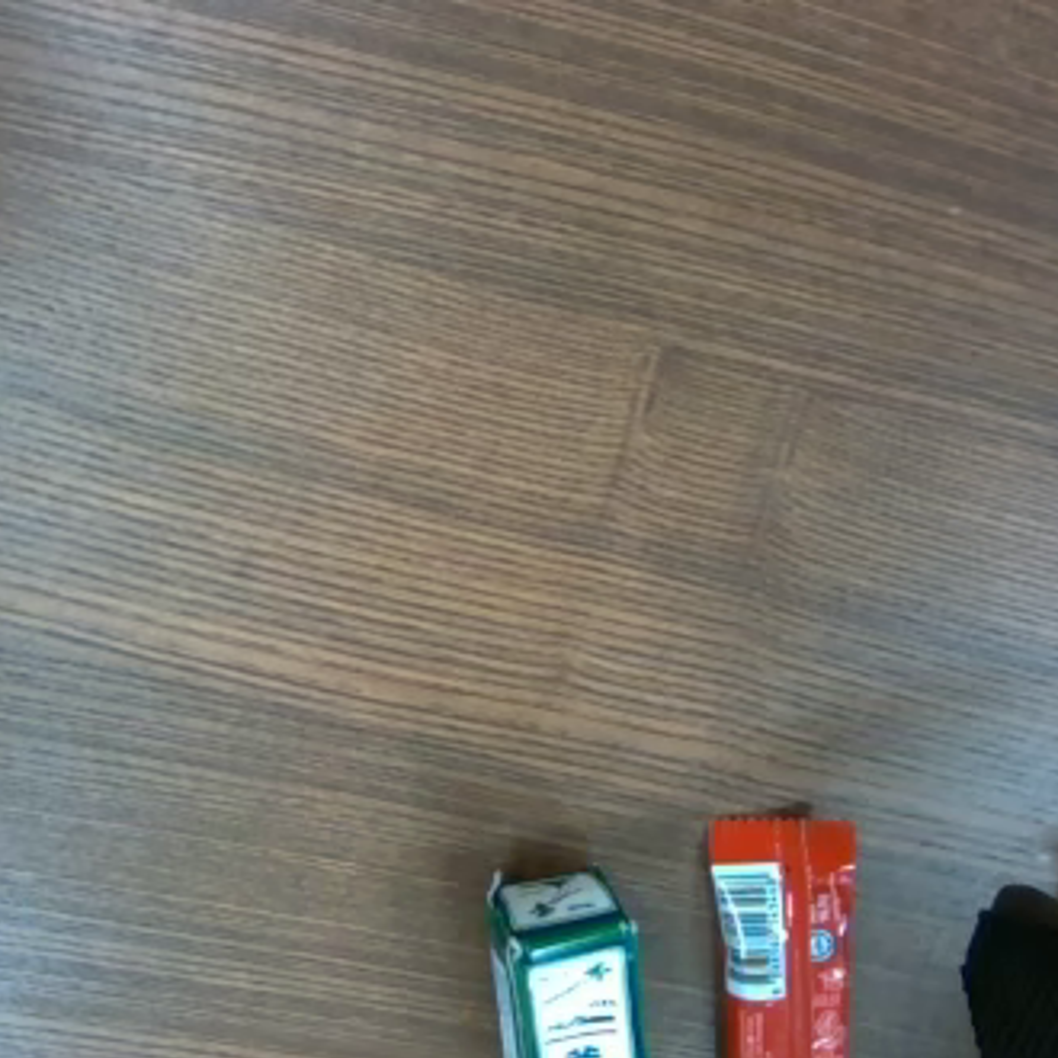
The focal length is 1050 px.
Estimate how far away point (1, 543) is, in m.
0.227
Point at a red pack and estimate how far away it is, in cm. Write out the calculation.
Position in the image: (783, 860)
Edge pixels: (726, 985), (848, 985)
Span in pixels = 848 − 726 = 122 px
Actual span ≈ 3.0 cm
Distance from the camera = focal length × actual span ÷ span in pixels = 1050 × 3.0 ÷ 122 = 25.8 cm
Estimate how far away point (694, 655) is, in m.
0.247
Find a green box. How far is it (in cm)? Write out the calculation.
Position in the image: (569, 979)
Edge pixels: (500, 1021), (641, 1008)
Span in pixels = √((641 − 500)² + (1021 − 1008)²) = 142 px
Actual span ≈ 3.1 cm
Distance from the camera = focal length × actual span ÷ span in pixels = 1050 × 3.1 ÷ 142 = 22.9 cm
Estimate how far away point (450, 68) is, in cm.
22.7
